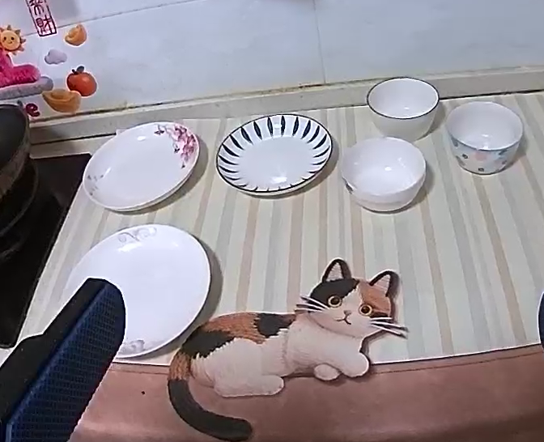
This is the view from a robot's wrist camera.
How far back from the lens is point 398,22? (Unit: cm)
70.0 centimeters

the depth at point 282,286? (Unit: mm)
607 millimeters

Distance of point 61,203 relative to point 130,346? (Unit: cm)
32.0 centimeters

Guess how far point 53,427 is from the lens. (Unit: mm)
89 millimeters

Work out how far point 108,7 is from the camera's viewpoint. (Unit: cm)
70.9 centimeters

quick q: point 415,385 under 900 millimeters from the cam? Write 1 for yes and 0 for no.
1

